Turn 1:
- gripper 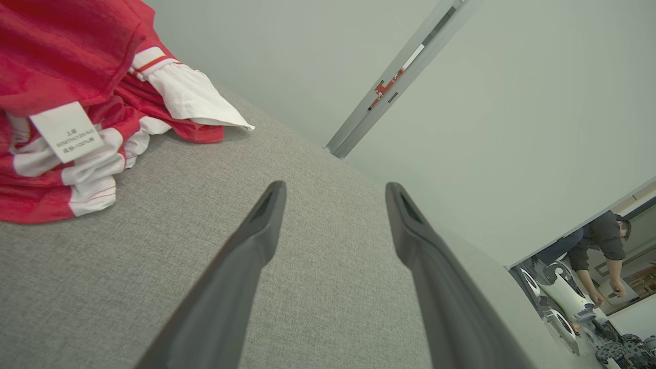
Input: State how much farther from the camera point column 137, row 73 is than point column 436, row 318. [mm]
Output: 155 mm.
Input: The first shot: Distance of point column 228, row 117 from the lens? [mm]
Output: 295 mm.
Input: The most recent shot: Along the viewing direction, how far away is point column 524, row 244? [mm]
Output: 1037 mm.
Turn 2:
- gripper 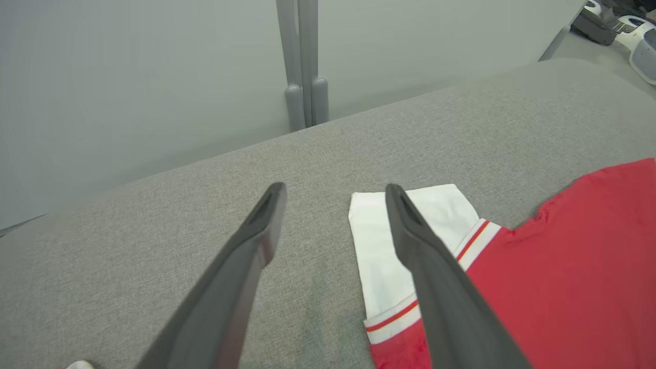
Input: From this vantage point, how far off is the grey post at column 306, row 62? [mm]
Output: 554 mm.
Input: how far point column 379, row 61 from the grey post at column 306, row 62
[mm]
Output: 199 mm.
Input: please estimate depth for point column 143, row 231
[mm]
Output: 253 mm.
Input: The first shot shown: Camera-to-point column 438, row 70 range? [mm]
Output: 674 mm.
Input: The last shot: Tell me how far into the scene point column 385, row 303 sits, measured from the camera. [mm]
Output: 213 mm.
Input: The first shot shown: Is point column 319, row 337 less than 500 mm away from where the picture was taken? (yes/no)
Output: Yes.
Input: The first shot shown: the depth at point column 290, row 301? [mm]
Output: 219 mm.
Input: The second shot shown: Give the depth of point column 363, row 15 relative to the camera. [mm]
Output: 518 mm.
